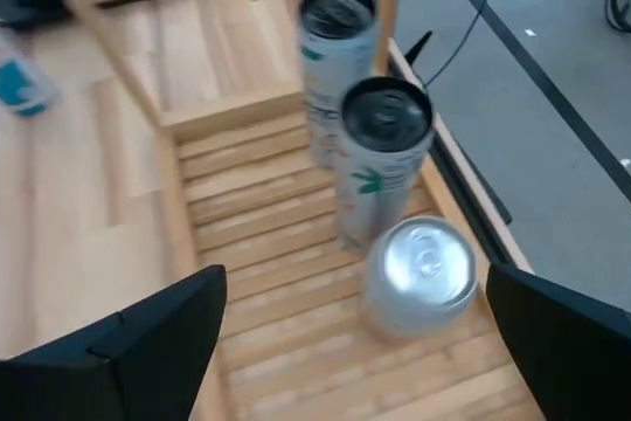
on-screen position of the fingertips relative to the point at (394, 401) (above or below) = above
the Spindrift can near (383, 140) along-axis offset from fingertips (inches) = 5
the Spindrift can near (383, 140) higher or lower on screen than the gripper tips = higher
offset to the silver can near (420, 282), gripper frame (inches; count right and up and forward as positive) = [2, -2, 3]
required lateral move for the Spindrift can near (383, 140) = right
